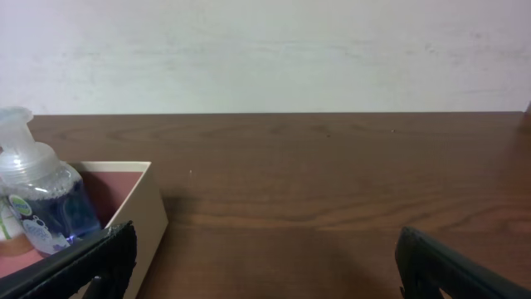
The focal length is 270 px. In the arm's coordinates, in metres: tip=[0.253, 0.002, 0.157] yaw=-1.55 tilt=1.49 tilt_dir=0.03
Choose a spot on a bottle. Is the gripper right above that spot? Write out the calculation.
Bottle: pixel (43, 189)
Where the gripper would land: below the picture
Offset right in the picture ~ -0.198 m
Offset up in the picture ~ 0.119 m
Picture right, in the arm's axes = (cos(yaw), sin(yaw)) = (cos(-1.55), sin(-1.55)) = (0.021, -1.000)
Picture up, in the arm's axes = (-sin(yaw), cos(yaw)) = (1.000, 0.021)
Move = offset right * picture right + offset up * picture up = -0.198 * (0.021, -1.000) + 0.119 * (1.000, 0.021) = (0.115, 0.200) m
Goal = tip + move = (0.253, 0.002) + (0.115, 0.200) = (0.368, 0.202) m
Length of the move = sqrt(0.115**2 + 0.200**2) = 0.231 m
Lined up (within 0.02 m)? 0.231 >= 0.02, so no
